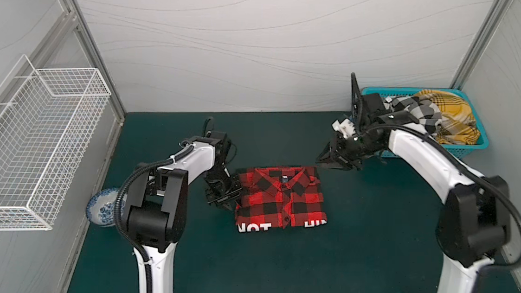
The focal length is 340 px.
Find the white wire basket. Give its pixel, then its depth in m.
(20, 163), 0.702 m
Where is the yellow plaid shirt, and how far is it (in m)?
(458, 124), 1.070 m
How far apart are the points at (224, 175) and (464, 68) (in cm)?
86.2
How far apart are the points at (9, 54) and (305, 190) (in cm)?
79.2
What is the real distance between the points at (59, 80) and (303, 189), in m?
0.686
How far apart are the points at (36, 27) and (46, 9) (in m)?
0.077
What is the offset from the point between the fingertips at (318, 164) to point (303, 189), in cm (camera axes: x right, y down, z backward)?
-3.3, 7.9, -8.6
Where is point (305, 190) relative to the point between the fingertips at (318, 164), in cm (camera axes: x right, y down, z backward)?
-2.7, 8.3, -8.9
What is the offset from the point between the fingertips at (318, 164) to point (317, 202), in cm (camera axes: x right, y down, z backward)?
0.4, 11.3, -5.7
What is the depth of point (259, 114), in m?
1.251
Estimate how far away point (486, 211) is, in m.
0.561
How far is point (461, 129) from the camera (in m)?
1.055
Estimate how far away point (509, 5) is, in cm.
94.7
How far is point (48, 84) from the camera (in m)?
0.809
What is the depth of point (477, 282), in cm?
57.0
